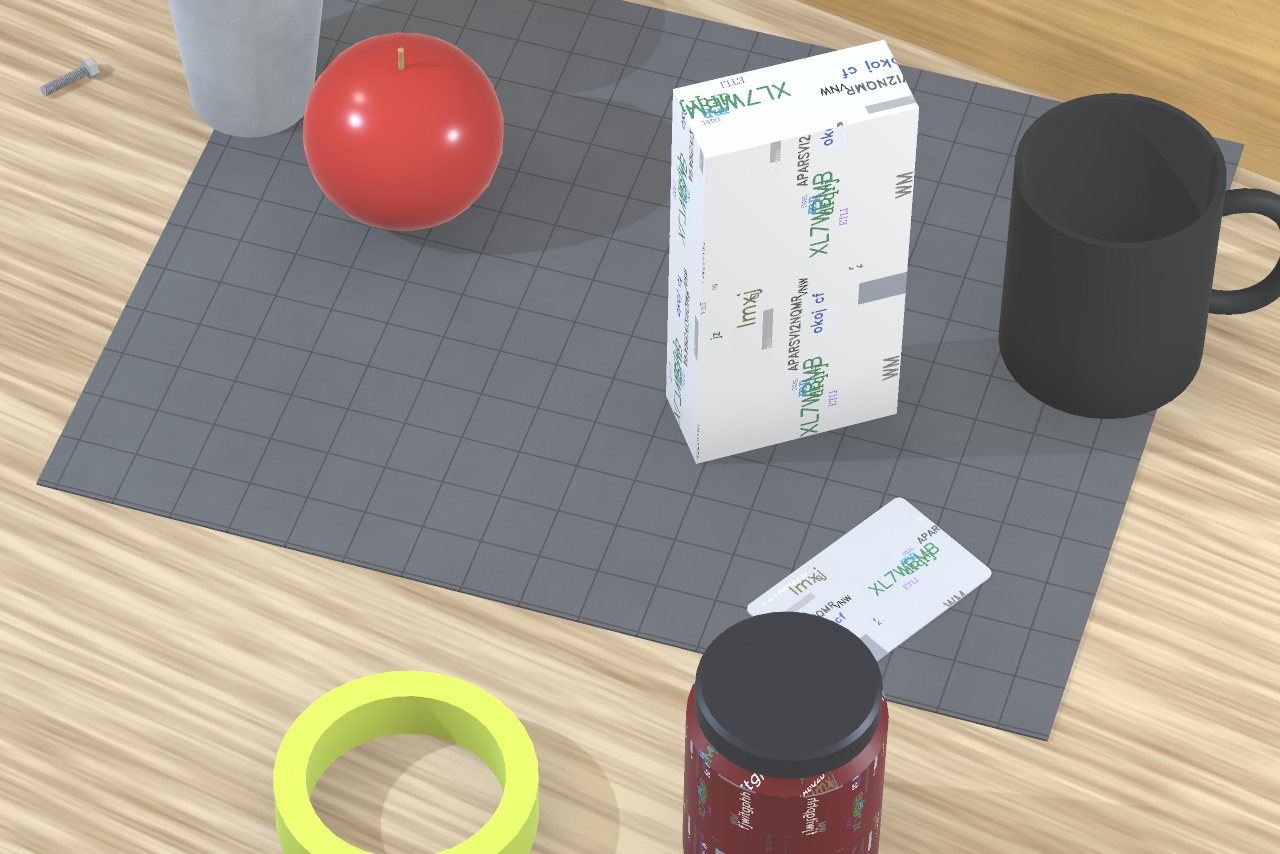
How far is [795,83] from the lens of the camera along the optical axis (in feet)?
6.728

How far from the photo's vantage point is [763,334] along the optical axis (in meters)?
2.116

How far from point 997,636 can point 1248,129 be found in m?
0.641

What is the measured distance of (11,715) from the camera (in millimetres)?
2080

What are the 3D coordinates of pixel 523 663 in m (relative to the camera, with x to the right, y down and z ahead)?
(-0.046, 0.093, 2.100)

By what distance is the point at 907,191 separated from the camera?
2079 mm

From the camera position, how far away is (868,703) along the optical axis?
6.420 feet

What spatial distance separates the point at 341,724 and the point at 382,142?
26.6 centimetres

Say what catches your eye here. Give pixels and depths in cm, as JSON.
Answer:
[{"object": "jar", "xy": [785, 741], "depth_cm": 194.5}]

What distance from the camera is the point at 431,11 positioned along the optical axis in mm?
2328

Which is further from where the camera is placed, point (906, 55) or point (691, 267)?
point (906, 55)

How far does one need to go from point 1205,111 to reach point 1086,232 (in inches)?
19.32

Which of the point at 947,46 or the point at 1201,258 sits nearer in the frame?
the point at 1201,258

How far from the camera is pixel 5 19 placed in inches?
91.48

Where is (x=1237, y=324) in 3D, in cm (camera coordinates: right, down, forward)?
(24.7, -4.2, 221.8)

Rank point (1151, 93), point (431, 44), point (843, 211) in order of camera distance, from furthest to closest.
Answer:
point (1151, 93), point (431, 44), point (843, 211)

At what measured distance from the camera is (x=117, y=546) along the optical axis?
2.135 m

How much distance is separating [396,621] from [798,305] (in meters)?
0.201
